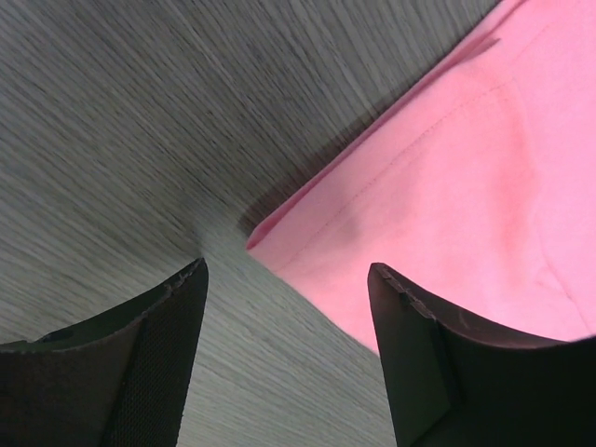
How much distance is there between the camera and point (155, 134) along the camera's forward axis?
12.8 cm

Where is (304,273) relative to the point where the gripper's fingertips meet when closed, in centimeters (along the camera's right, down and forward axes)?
(0.6, 0.4, 2.4)

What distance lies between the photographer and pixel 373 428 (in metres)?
0.25

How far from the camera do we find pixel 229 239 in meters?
0.15

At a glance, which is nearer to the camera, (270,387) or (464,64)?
(464,64)

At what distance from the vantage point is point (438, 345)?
8.2 cm

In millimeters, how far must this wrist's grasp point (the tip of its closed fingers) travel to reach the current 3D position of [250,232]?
24

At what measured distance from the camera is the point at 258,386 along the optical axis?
0.20m

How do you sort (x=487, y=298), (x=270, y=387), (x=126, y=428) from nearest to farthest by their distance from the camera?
(x=126, y=428)
(x=270, y=387)
(x=487, y=298)

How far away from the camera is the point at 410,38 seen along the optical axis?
14.0 cm

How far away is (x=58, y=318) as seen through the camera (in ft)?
0.48

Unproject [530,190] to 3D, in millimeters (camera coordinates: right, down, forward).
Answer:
(124, -19, 194)

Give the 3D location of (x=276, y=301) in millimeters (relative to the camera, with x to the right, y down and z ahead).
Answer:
(-11, 36, 176)

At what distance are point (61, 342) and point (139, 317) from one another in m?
0.02

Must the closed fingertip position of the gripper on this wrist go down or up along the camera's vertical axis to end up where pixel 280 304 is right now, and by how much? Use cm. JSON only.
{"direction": "down", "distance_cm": 2.0}

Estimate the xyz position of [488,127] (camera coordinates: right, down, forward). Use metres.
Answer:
(0.088, -0.046, 0.168)

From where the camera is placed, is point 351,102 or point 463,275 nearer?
point 351,102

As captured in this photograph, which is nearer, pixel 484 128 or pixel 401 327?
pixel 401 327

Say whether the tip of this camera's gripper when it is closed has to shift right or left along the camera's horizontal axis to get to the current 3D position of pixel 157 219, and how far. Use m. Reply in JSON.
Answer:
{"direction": "left", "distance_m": 0.051}

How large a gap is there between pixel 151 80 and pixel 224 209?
53 mm

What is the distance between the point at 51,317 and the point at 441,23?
0.19 meters

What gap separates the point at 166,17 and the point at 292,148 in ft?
0.20

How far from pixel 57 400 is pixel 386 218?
5.74 inches

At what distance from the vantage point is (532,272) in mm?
226

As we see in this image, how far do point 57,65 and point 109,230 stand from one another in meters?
0.06

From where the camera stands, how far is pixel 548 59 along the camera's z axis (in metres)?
0.16

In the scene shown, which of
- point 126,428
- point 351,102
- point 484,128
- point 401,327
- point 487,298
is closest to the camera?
point 126,428
